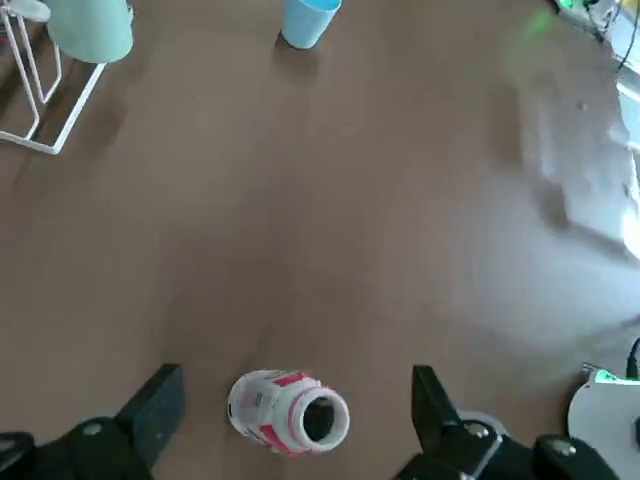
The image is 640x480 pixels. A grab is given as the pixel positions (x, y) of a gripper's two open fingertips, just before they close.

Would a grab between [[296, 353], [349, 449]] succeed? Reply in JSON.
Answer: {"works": true}

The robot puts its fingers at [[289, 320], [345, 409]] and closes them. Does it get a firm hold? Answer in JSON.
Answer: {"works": false, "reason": "slips"}

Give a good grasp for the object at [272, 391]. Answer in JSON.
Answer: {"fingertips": [[275, 360], [321, 477]]}

